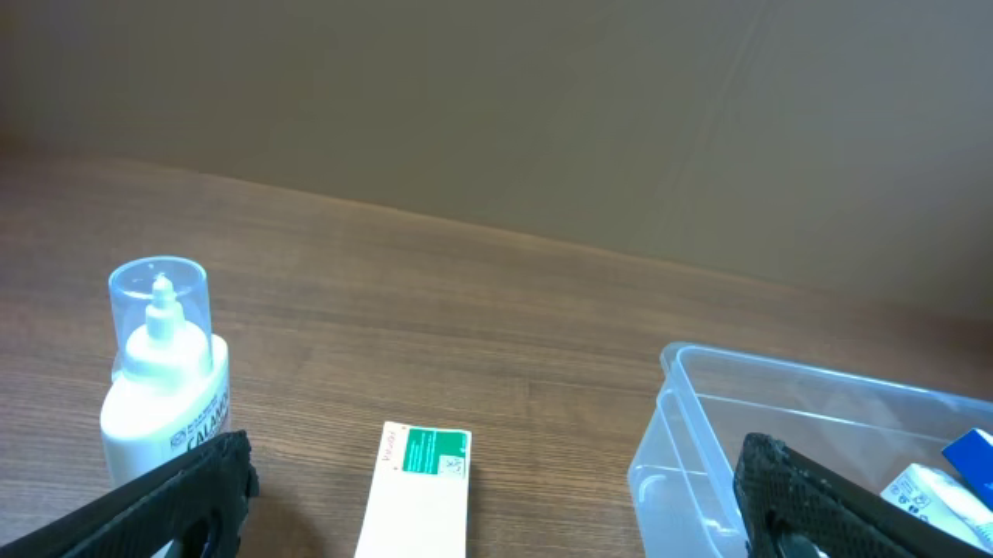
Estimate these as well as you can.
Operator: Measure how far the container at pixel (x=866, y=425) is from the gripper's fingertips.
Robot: Approx. 32.9 cm
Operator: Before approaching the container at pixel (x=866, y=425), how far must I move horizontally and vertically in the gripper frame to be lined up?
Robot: Right: 23.5 cm, down: 15.1 cm
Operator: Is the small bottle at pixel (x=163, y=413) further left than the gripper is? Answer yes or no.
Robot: Yes
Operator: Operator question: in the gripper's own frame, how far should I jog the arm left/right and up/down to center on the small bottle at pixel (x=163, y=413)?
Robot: Left: 12.3 cm, down: 5.3 cm
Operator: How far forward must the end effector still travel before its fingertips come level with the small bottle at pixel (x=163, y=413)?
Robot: Approx. 7.3 cm
